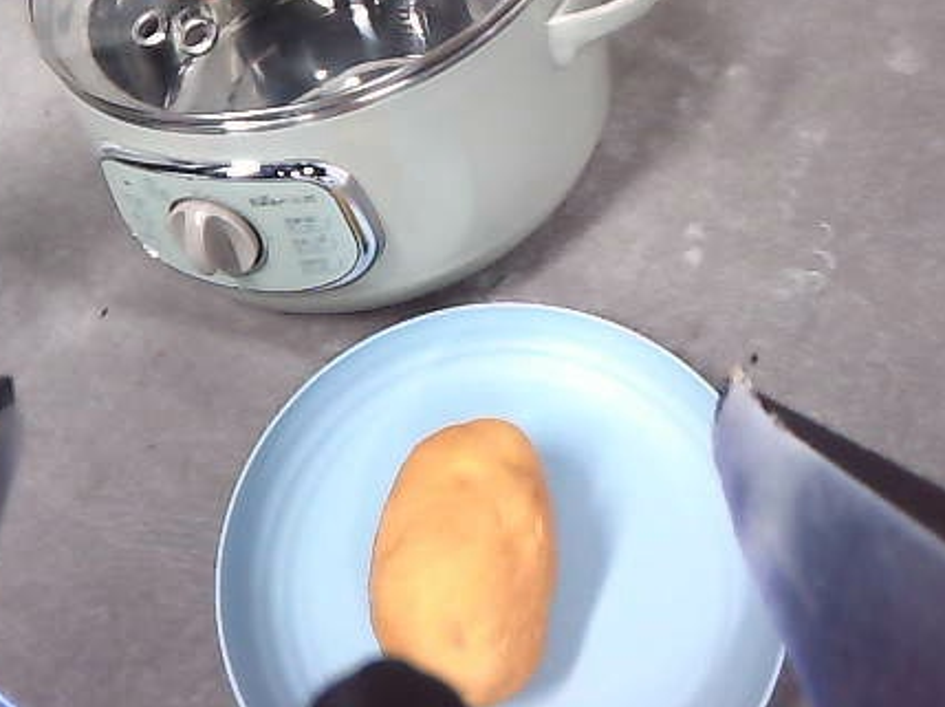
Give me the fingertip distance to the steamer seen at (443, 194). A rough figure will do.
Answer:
About 26 centimetres
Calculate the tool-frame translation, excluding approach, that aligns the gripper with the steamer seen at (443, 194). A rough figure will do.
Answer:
Right 3 centimetres; down 6 centimetres
